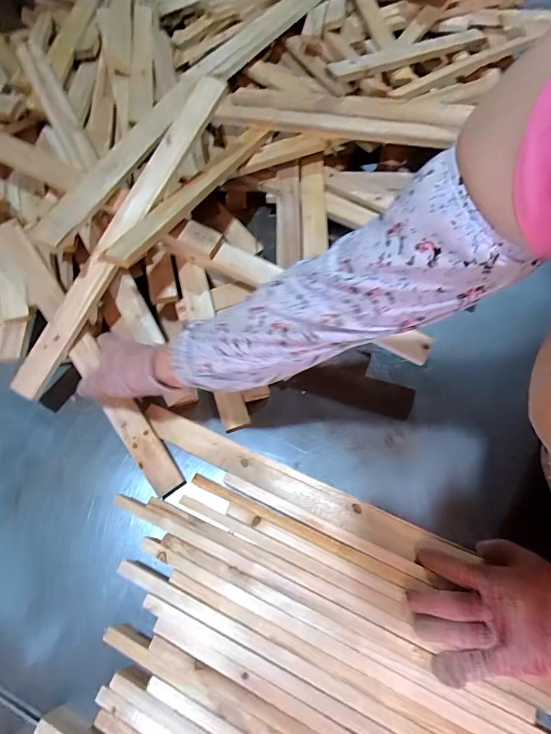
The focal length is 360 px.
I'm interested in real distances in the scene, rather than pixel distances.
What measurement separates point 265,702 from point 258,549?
5.45 inches

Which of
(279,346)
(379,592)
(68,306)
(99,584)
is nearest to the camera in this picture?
(279,346)

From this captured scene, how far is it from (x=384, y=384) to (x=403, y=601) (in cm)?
27.7

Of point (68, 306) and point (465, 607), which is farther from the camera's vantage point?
point (68, 306)

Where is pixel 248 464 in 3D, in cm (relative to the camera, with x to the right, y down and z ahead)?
(-3.6, 13.1, 48.4)

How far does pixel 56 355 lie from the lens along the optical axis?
507 mm

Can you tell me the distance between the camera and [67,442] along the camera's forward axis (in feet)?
1.781

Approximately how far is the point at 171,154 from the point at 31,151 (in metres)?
0.218

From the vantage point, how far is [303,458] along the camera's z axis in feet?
1.677

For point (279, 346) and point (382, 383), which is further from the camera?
point (382, 383)

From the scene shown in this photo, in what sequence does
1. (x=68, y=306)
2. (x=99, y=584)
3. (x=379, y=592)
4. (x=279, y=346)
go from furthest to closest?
(x=68, y=306), (x=99, y=584), (x=379, y=592), (x=279, y=346)

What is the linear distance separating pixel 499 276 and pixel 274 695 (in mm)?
438

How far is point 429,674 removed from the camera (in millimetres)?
367

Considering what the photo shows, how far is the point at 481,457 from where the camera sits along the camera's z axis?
19.64 inches

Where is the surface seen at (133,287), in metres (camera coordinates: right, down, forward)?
(-0.211, -0.118, 0.537)

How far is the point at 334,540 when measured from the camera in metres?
0.426

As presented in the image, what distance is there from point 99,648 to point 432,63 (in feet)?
3.822

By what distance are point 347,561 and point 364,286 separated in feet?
1.056

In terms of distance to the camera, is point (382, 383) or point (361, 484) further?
point (382, 383)

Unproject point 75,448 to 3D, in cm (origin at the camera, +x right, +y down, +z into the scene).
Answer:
(-29.9, 12.1, 54.1)

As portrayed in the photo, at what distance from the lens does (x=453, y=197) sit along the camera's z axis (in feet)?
0.672

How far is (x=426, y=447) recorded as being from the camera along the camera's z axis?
1.663 ft

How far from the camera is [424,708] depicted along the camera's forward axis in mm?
358
